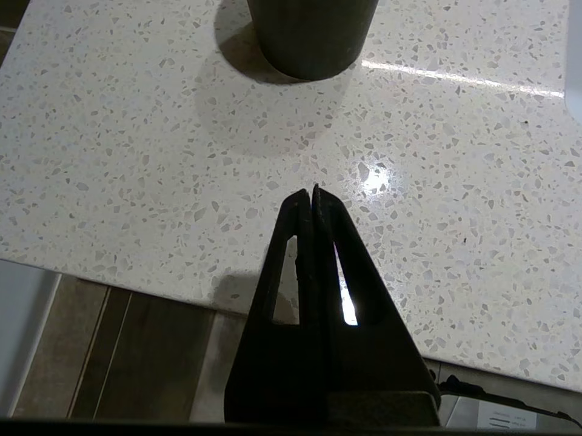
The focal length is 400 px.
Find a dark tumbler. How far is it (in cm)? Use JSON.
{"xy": [311, 31], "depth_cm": 18.2}
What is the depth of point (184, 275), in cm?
19.6
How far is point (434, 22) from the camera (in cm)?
22.4
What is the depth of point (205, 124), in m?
0.22
